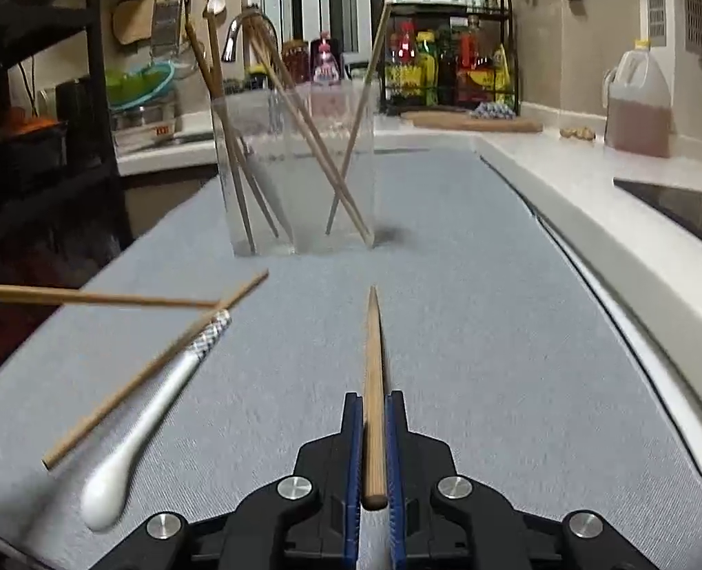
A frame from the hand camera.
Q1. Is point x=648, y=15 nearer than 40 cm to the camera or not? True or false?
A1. false

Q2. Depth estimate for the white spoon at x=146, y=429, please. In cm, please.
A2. Depth: 19.7 cm.

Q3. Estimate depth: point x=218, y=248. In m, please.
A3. Looks like 0.435 m.

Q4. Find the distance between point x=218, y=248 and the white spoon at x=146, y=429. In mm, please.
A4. 266 mm

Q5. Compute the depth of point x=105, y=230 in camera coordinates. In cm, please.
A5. That's 92.1 cm.

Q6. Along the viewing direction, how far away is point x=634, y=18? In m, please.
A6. It's 0.686 m away.

